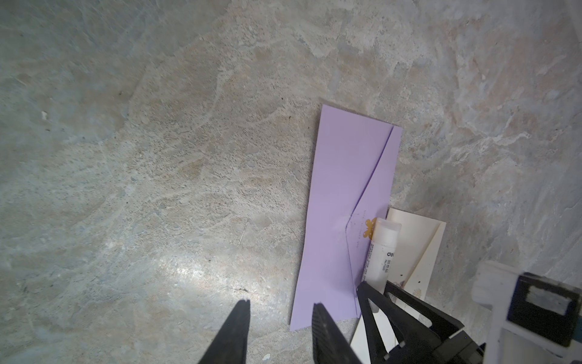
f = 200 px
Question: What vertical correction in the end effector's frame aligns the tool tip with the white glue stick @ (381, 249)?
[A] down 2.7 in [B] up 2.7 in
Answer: [A]

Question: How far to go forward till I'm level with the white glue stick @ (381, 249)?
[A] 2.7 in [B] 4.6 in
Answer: [B]

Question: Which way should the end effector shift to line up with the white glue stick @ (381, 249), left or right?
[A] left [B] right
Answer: [B]

